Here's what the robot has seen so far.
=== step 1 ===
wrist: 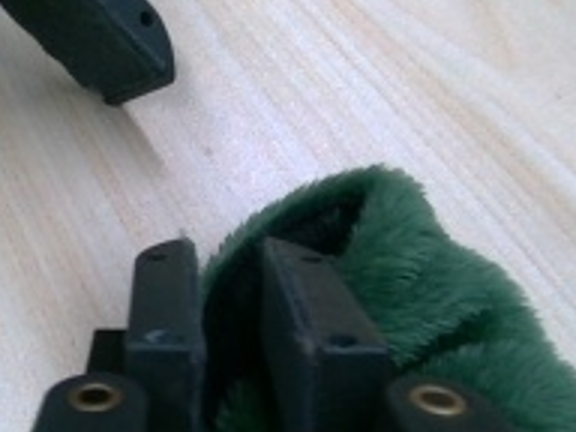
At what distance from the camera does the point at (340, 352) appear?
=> 6.6 centimeters
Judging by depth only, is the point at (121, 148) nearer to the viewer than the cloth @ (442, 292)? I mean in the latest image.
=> No
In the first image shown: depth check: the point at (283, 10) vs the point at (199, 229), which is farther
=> The point at (283, 10)
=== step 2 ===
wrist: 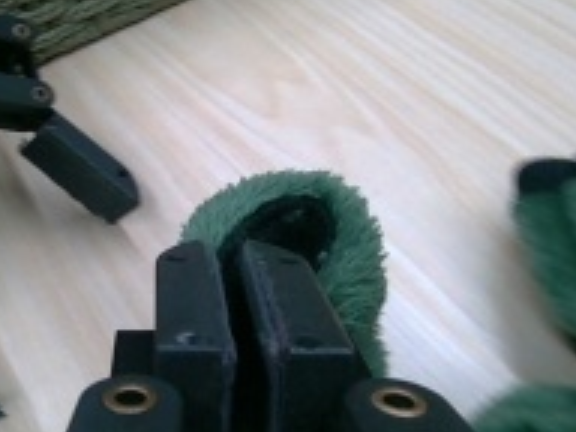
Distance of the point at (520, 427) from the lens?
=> 14.6 centimeters
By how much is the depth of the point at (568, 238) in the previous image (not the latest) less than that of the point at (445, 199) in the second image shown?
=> 9.8 centimeters
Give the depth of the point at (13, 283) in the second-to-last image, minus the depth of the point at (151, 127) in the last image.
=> -14.3 centimeters
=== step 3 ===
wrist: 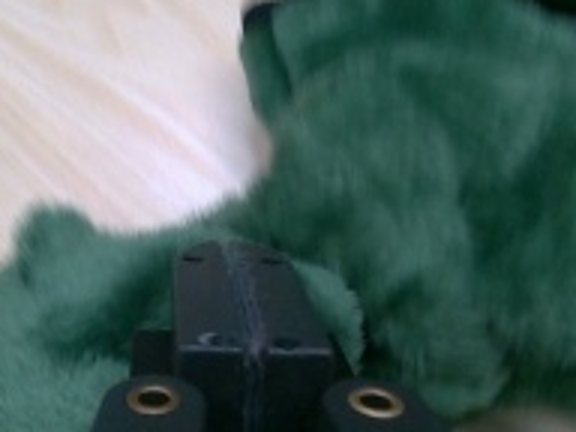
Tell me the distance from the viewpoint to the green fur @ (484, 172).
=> 13.7 centimeters
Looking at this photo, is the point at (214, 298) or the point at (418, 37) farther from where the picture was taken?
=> The point at (418, 37)
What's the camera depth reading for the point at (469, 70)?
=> 15.1 centimeters
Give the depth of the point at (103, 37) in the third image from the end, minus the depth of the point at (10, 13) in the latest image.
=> -12.9 centimeters
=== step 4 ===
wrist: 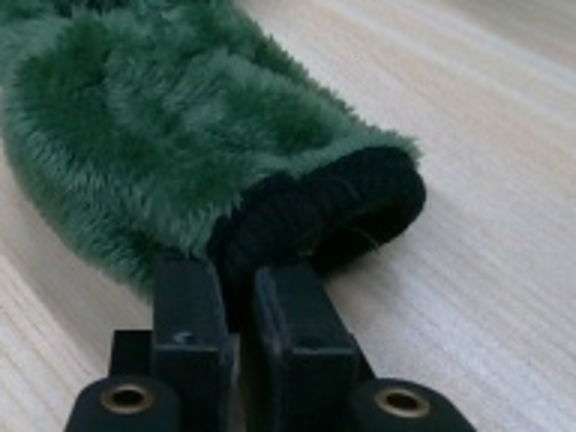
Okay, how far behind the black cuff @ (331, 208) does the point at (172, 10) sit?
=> 3.5 centimeters
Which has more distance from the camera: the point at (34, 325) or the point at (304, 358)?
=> The point at (34, 325)
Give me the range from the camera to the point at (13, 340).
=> 11.8 centimeters
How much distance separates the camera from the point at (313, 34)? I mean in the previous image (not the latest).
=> 17.6 centimeters
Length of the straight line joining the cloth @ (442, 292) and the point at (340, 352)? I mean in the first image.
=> 2.6 centimeters
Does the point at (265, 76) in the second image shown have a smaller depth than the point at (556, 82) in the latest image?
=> No
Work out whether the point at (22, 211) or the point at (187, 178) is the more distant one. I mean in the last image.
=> The point at (22, 211)
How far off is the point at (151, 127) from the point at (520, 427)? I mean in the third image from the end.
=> 17.1 centimeters
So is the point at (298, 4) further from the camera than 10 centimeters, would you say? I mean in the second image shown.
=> Yes
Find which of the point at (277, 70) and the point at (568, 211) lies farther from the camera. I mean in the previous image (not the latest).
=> The point at (277, 70)
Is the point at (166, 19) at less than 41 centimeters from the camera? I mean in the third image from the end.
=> Yes
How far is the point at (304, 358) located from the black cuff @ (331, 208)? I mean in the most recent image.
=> 2.9 centimeters
